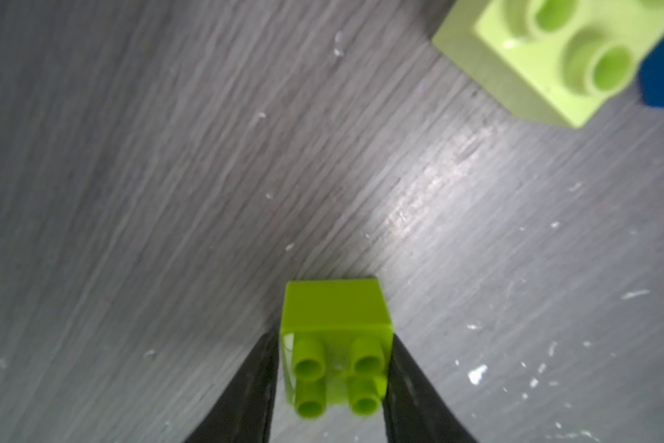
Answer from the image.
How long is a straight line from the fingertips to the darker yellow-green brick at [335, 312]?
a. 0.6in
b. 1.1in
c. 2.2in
b. 1.1in
